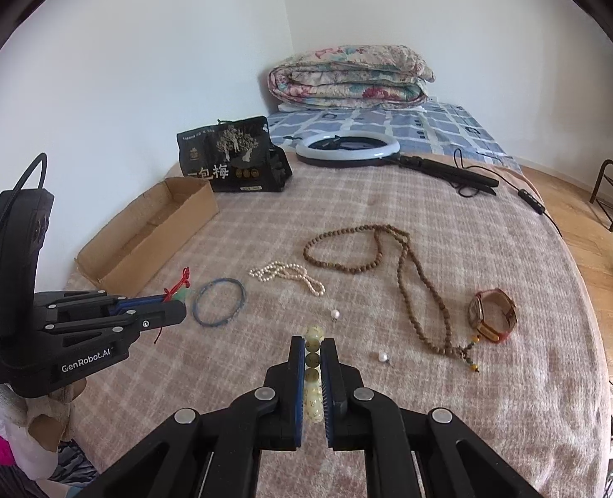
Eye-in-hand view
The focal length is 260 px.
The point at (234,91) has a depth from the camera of 0.894 meters.
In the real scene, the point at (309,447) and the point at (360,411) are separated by 0.143 meters, point to point.
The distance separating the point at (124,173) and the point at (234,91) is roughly 0.606 meters.
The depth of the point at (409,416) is 0.066 meters.
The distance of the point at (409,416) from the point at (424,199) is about 0.389 meters.
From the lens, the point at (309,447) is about 0.160 meters away.
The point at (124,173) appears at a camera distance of 0.532 meters.
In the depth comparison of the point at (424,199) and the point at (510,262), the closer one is the point at (510,262).
